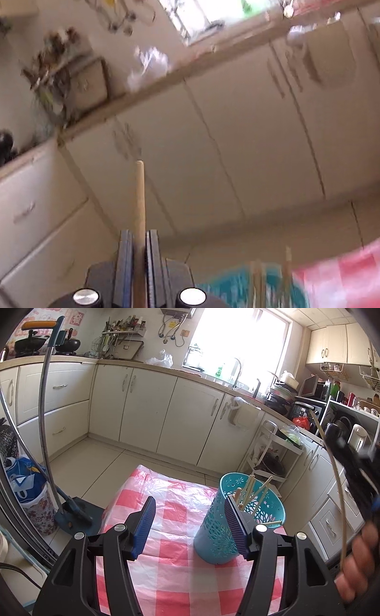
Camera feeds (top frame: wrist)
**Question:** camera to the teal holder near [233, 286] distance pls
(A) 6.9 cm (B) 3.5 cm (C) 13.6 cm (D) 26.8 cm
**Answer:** D

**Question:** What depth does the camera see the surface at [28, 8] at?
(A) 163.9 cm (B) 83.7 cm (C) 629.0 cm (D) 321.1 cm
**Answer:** A

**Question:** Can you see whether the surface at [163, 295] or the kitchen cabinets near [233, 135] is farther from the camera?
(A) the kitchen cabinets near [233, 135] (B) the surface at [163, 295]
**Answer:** A

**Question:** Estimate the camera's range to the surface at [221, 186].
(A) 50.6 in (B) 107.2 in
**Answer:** A

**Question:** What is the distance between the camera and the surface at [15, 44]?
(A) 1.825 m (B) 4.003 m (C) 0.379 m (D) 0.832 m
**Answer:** A

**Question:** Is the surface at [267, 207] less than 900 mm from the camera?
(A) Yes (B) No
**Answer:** B

